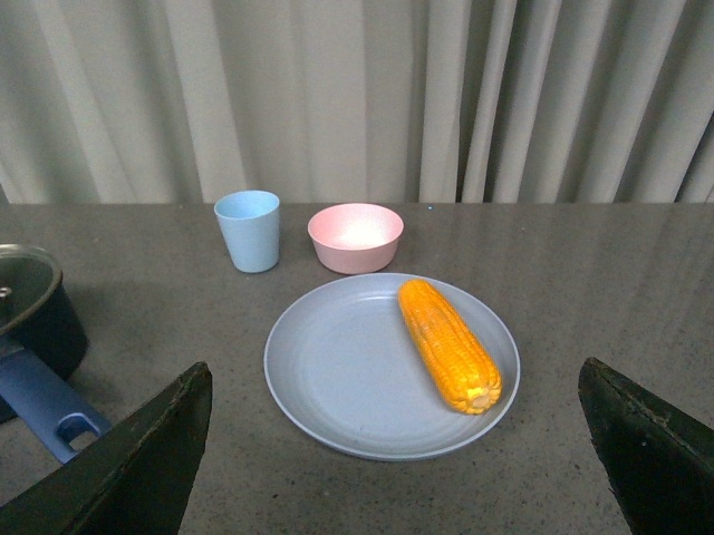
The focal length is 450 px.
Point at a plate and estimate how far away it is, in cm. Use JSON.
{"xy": [336, 369], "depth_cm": 40.7}
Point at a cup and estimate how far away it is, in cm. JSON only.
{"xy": [248, 231], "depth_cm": 50.5}
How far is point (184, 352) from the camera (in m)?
0.436
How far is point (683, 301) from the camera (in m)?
0.501
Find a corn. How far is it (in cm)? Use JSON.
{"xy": [449, 344], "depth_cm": 37.2}
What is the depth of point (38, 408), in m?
0.269
